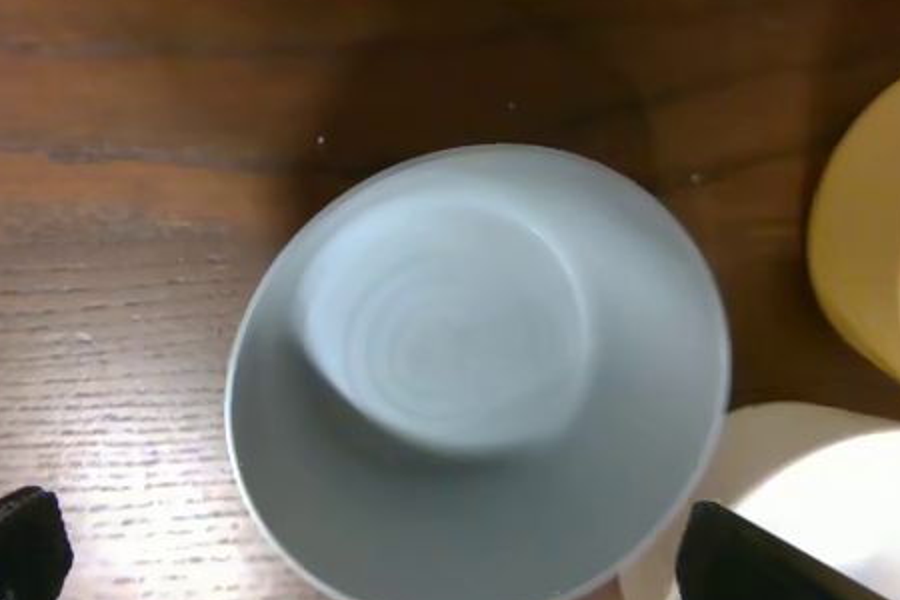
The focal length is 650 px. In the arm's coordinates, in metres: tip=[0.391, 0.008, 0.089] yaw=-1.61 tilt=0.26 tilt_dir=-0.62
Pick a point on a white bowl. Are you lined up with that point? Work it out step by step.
White bowl: pixel (477, 387)
Where the gripper would land: (314, 359)
Gap right in the picture ≈ 0.050 m
Gap up in the picture ≈ -0.010 m
Picture right, in the arm's axes = (cos(yaw), sin(yaw)) = (cos(-1.61), sin(-1.61)) = (-0.039, -0.999)
Picture up, in the arm's axes = (-sin(yaw), cos(yaw)) = (0.999, -0.039)
Move = gap right × picture right + gap up × picture up = 0.050 × (-0.039, -0.999) + (-0.010) × (0.999, -0.039) = (-0.012, -0.050) m
New position = tip + move = (0.391, 0.008) + (-0.012, -0.050) = (0.379, -0.042) m
Length of the move = √((-0.012)² + (-0.050)²) = 0.051 m
Lined up (within 0.02 m)? 0.051 ≥ 0.02, so no
